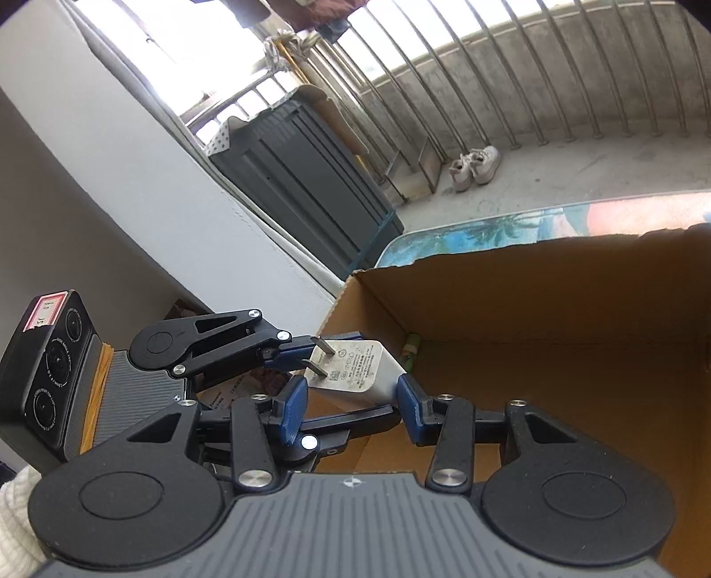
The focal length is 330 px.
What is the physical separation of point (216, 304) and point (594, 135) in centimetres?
171.5

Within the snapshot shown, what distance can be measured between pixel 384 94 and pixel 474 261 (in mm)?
1749

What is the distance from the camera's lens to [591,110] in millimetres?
1028

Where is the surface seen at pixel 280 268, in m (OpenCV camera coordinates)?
(-0.223, -0.102, 1.006)

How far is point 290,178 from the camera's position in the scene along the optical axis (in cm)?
106.1

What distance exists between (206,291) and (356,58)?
1475mm

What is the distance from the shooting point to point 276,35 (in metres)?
1.368

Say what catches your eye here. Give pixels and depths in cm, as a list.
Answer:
- charger plug (355, 369): 14.1 cm
- printed table (466, 231): 43.6 cm
- grey cabinet (302, 178): 108.6 cm
- cardboard box (533, 289): 22.0 cm

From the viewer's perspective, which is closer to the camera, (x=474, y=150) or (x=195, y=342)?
(x=195, y=342)

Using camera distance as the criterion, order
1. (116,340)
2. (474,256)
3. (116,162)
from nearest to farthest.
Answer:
(474,256) → (116,162) → (116,340)

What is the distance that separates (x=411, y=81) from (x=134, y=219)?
1.474 m

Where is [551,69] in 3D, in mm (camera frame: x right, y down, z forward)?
(888, -1038, 1004)

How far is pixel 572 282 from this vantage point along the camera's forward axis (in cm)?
19.3

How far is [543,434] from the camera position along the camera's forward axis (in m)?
0.070

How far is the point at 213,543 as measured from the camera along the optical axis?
1.45 inches

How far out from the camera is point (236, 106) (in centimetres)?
141.1

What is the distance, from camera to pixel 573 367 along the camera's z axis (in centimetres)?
22.4

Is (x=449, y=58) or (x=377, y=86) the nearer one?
(x=449, y=58)
